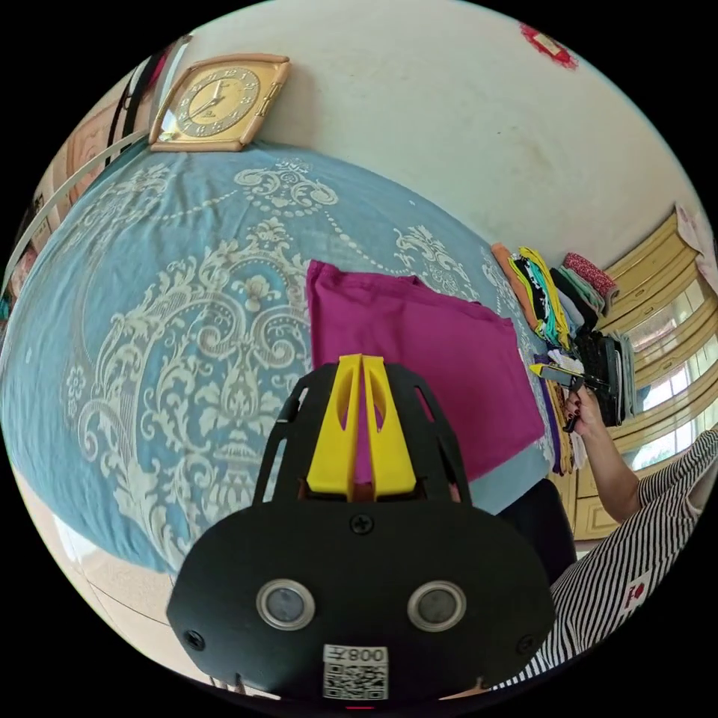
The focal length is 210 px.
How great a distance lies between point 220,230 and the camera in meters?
0.297

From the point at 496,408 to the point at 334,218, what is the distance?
23.95 inches

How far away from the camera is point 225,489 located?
182mm

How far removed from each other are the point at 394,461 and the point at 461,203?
1253 mm

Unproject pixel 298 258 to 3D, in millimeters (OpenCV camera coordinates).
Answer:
(-120, -200, 353)

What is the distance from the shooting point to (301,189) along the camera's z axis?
442mm

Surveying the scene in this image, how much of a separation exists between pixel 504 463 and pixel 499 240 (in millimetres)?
1282

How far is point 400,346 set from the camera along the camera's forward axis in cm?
36.0

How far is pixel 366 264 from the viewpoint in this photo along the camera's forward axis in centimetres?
42.7

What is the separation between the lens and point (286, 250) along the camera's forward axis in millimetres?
348

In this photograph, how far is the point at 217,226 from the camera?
11.69 inches

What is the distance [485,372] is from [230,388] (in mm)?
519

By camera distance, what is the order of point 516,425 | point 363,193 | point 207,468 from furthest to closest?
point 363,193
point 516,425
point 207,468

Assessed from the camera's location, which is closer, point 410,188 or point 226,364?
point 226,364

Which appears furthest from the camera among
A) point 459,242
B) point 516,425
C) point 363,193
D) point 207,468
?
point 459,242

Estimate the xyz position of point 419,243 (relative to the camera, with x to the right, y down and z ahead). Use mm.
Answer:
(175, -377, 571)

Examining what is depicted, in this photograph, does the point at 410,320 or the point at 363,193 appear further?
the point at 363,193

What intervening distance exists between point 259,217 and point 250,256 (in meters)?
0.133

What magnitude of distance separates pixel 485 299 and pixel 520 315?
33.6 centimetres

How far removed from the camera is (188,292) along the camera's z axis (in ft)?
0.787

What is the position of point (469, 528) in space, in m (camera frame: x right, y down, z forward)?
(0.030, 0.046, 0.044)

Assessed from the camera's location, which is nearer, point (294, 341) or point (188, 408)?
point (188, 408)

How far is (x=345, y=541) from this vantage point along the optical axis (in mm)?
43
